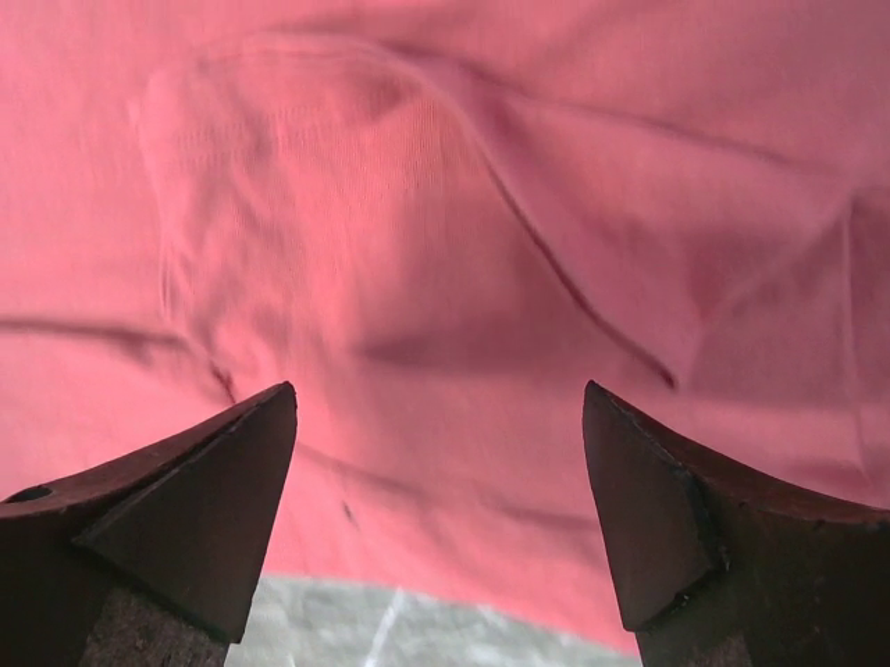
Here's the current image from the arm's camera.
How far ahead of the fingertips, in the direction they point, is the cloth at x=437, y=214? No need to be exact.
5 cm
